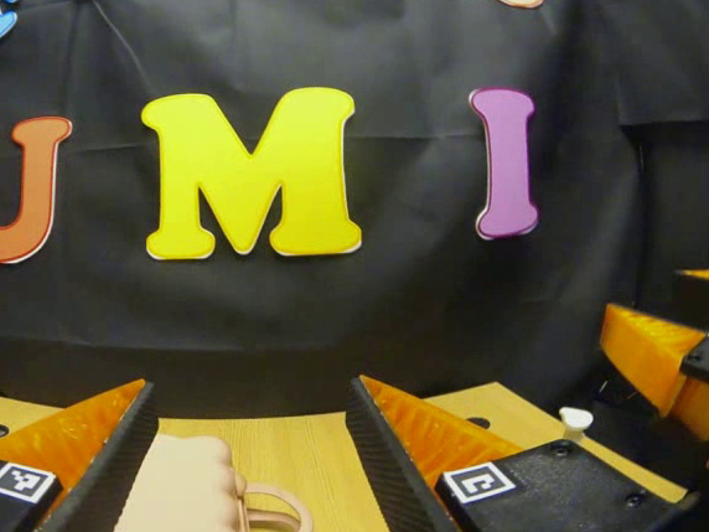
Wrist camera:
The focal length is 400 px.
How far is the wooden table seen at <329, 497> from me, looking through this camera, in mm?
489 millimeters.
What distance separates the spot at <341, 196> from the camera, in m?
0.583 meters.
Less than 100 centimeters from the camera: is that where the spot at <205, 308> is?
Yes.
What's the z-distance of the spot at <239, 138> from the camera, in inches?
20.7 inches.
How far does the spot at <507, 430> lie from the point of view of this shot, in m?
0.639 meters.
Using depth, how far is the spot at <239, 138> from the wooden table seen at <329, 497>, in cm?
62.1 centimeters.
